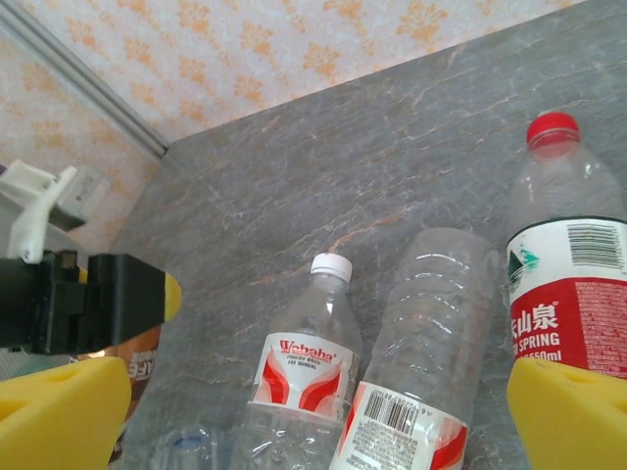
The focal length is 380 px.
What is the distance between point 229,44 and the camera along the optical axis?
21.74 inches

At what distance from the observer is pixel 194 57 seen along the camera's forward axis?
590 millimetres

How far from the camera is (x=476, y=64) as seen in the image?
41.2cm

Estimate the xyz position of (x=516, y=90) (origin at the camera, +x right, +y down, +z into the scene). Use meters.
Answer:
(0.189, -0.134, 0.361)

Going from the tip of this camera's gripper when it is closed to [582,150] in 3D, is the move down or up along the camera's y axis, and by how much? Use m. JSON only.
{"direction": "up", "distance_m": 0.087}

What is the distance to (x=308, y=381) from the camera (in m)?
0.235

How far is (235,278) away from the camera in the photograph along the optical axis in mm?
419

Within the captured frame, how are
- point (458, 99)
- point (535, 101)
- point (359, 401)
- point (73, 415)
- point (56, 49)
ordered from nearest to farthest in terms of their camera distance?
point (73, 415) < point (359, 401) < point (535, 101) < point (458, 99) < point (56, 49)

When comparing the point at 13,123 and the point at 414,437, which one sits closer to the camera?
the point at 414,437

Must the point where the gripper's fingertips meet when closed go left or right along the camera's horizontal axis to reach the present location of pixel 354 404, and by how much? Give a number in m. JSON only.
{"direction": "right", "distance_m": 0.020}

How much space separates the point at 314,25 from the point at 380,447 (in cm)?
48.2

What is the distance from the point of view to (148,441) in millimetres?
353

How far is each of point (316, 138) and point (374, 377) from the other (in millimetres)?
346

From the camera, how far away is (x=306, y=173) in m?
0.460

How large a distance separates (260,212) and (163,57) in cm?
34.3

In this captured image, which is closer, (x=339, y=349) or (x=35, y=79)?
(x=339, y=349)

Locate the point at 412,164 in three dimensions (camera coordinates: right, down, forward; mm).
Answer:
(94, -67, 377)

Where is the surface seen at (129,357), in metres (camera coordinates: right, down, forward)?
(-0.134, 0.090, 0.272)

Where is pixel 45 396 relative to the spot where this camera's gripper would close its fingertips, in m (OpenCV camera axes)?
(-0.050, -0.005, -0.024)

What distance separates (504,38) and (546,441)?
447 mm

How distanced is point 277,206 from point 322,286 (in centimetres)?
18.6

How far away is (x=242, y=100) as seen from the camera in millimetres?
635

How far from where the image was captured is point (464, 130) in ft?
1.200

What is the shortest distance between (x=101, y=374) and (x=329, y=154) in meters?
0.400

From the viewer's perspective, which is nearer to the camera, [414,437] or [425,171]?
[414,437]

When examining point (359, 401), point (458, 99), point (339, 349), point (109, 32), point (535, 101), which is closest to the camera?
point (359, 401)

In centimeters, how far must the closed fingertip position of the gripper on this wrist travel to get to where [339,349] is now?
16.6
